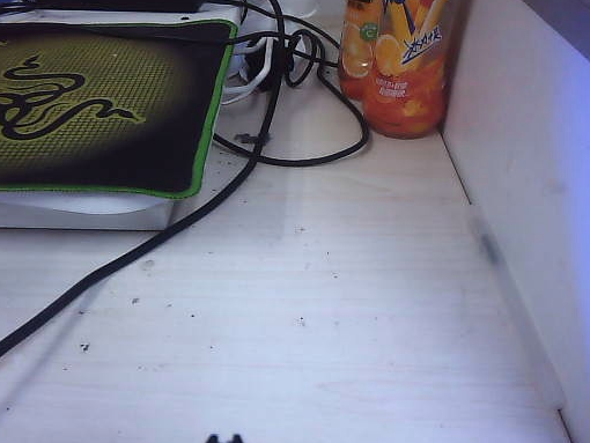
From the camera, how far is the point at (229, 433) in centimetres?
roughly 23.3 centimeters

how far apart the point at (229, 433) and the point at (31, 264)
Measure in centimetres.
roughly 16.7 centimeters

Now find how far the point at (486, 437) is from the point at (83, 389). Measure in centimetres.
roughly 18.7 centimeters

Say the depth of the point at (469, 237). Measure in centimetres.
roughly 34.4 centimeters

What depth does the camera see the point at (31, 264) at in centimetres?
roughly 31.3 centimeters

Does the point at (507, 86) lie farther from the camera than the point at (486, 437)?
yes

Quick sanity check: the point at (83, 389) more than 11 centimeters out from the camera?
yes

